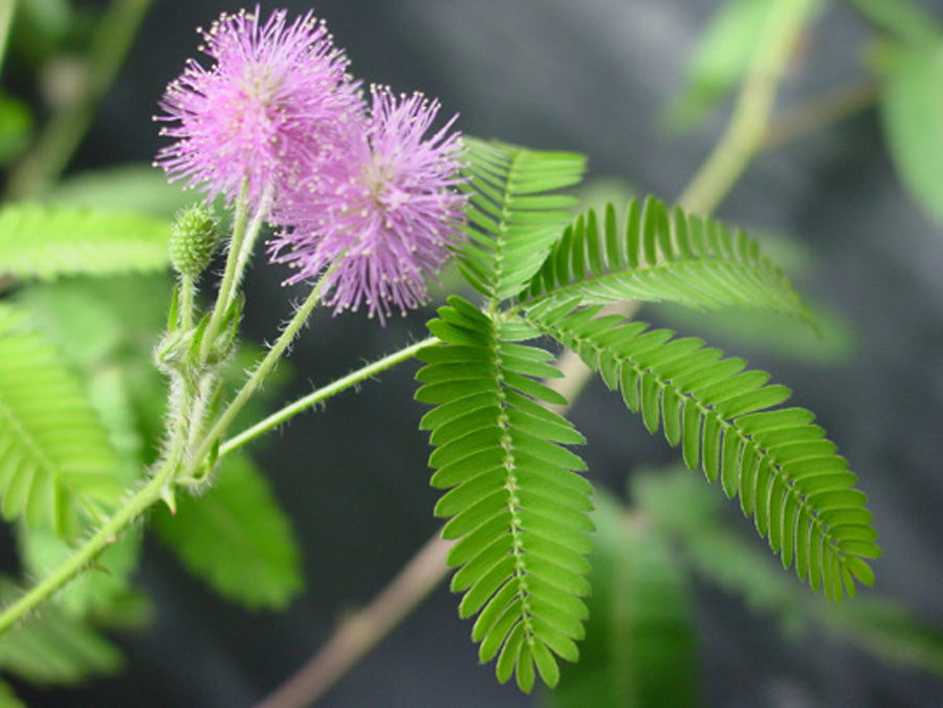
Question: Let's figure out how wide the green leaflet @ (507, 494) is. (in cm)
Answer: 1.5 cm wide.

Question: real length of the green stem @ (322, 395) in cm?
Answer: I'd guess 2.5 cm.

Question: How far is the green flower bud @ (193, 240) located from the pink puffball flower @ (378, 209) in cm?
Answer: About 2.0 cm, straight-line.

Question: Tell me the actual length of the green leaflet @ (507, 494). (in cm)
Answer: It comes to about 4.0 cm.

